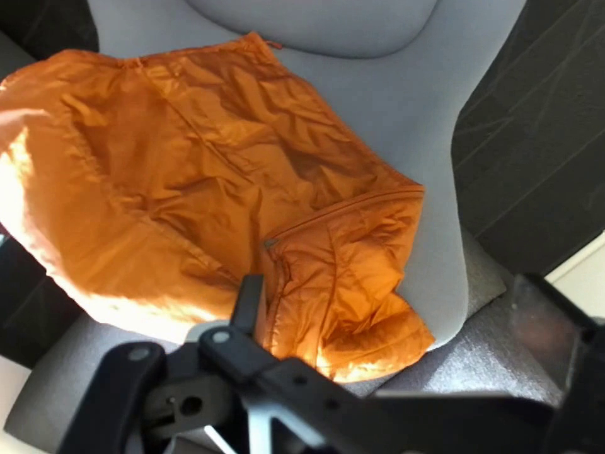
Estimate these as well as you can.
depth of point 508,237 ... 1570 millimeters.
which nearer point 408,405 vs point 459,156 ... Point 408,405.
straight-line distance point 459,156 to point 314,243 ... 1037 millimeters.
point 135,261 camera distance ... 488 millimeters.
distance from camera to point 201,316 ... 475 millimeters.
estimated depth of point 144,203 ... 536 millimeters.
